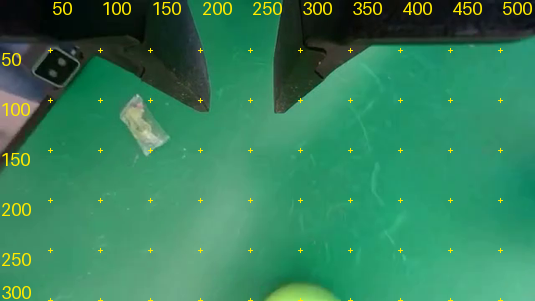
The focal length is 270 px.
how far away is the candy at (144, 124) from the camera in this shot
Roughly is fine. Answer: That's 350mm.
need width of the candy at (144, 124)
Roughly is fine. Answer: I'd estimate 36mm.
